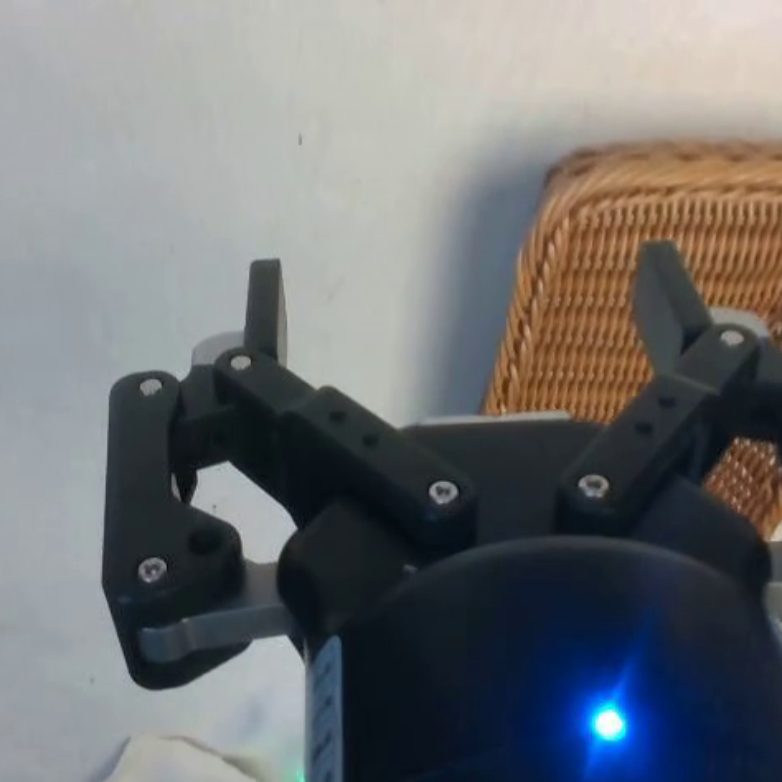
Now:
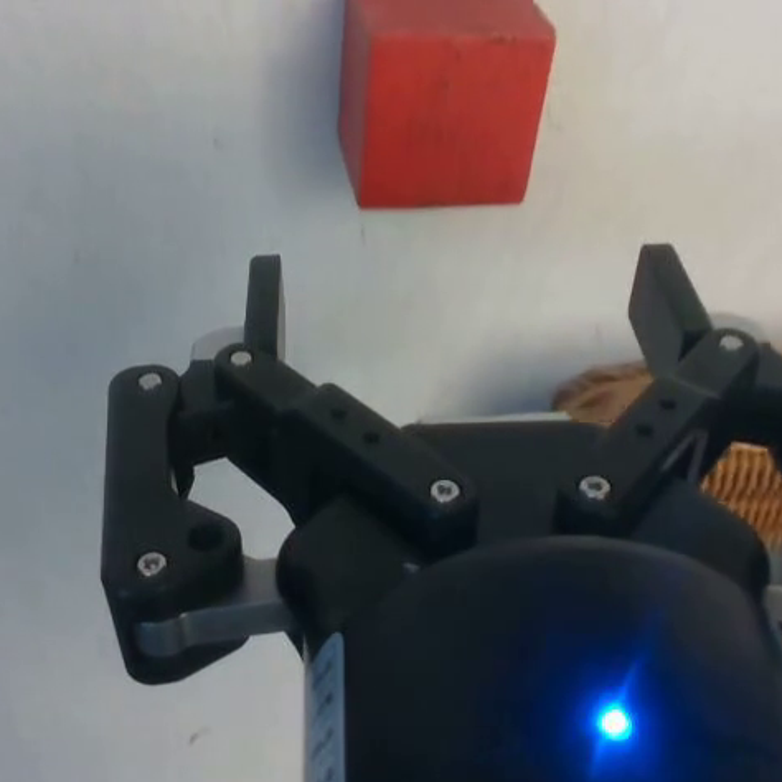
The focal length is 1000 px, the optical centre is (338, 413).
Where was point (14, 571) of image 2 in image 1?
[67, 327]
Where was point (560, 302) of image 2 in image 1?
[554, 80]
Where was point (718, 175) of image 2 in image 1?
out of view
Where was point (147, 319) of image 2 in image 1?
[192, 79]
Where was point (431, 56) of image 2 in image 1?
out of view
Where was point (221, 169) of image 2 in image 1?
out of view
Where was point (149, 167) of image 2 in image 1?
out of view
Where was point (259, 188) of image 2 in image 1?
out of view
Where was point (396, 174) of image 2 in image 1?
out of view
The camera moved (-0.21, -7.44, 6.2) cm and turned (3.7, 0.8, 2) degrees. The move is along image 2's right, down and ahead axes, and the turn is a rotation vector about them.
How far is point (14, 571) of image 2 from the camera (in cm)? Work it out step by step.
Same point in image 1: (67, 327)
Lens distortion: small
Corrected for the turn = (67, 327) rotated by (-3.7, -0.8, -2) degrees = (51, 401)
Disparity in y = 401 - 571 = -170 px
Pixels from centre = 401 - 413 = -12 px
Depth = (focal length × move down - pixels from centre × move ahead) / disparity = (1000 × (-7.44) - (-12) × 6.2) / (-170) = (-7440 - (-74.4)) / (-170) = -7365.6 / (-170) = 43.3 cm
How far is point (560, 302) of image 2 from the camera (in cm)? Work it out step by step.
Same point in image 1: (554, 80)
Lens distortion: small
Corrected for the turn = (554, 80) rotated by (-3.7, -0.8, -2) degrees = (525, 144)
Disparity in y = 144 - 302 = -158 px
Pixels from centre = 144 - 413 = -269 px
Depth = (focal length × move down - pixels from centre × move ahead) / disparity = (1000 × (-7.44) - (-269) × 6.2) / (-158) = (-7440 - (-1667.8)) / (-158) = -5772.2 / (-158) = 36.5 cm
